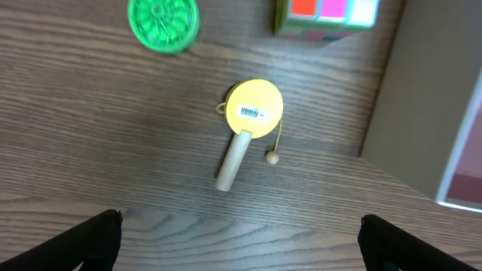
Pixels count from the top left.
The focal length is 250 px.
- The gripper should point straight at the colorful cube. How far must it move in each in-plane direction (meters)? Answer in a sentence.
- Before approaching the colorful cube, the arm must first move 0.046m to the right and 0.071m up.
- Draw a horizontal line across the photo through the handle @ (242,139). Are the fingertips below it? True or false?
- True.
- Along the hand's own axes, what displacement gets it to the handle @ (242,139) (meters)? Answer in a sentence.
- Using the gripper's own axes, the move from the fingertips to the handle @ (242,139) is 0.001m to the right, 0.021m down and 0.114m forward.
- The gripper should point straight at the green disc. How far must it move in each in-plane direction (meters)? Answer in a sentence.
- Before approaching the green disc, the arm must first move 0.058m to the left and 0.071m up.
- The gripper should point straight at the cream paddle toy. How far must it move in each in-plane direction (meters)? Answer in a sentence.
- Before approaching the cream paddle toy, the arm must first move 0.010m to the right and 0.007m up.
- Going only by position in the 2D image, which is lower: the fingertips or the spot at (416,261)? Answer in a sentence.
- The spot at (416,261) is lower in the 2D image.
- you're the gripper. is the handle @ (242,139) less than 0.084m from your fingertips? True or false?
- false
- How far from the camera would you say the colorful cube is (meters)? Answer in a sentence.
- In this image, the depth of the colorful cube is roughly 0.152m.
